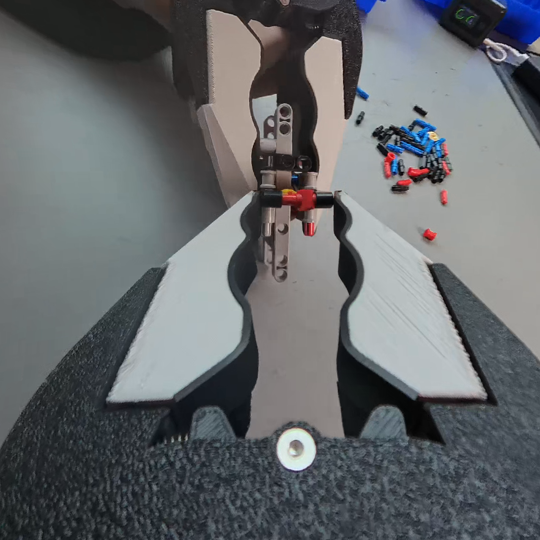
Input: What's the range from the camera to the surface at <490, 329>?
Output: 7.4 cm.
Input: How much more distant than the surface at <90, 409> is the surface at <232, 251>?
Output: 3.3 cm behind.
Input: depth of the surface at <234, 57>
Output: About 14.4 cm.
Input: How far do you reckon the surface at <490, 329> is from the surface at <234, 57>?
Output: I'd say 14.5 cm.
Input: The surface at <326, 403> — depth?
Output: I'd estimate 19.3 cm.
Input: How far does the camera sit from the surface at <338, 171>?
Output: It's roughly 26.7 cm from the lens.
